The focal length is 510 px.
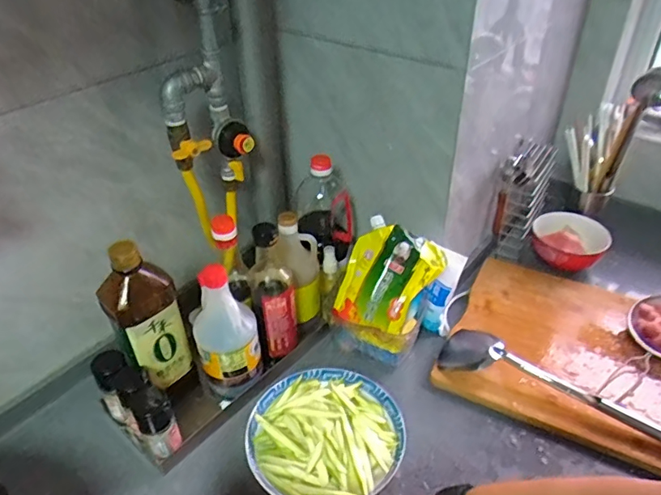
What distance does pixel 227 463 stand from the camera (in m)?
0.686

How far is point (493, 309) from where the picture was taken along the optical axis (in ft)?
2.861

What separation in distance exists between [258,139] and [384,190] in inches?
8.77

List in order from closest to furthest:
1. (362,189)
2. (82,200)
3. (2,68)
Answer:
(2,68) < (82,200) < (362,189)

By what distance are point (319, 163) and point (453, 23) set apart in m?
0.270

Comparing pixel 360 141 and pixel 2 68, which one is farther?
pixel 360 141

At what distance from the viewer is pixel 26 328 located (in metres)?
0.698

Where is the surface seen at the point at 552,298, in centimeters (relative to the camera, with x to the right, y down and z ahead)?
(38.7, 9.0, 89.1)

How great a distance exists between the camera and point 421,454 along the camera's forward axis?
69.3 centimetres

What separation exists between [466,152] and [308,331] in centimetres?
40.1

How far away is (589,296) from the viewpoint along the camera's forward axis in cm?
88.4

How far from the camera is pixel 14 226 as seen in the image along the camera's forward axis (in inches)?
25.14

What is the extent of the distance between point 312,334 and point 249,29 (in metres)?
0.472

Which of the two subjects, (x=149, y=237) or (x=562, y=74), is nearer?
(x=149, y=237)

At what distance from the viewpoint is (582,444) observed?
2.229 ft

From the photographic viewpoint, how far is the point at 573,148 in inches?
37.23

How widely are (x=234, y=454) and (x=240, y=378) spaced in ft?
0.329

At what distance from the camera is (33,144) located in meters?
0.620

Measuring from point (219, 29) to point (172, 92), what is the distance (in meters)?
0.105

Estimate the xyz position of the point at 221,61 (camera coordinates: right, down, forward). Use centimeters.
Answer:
(-14.9, -25.5, 70.4)

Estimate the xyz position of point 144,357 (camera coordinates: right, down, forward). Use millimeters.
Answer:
(-245, 145, 674)

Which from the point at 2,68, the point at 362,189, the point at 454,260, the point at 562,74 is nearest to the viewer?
the point at 2,68
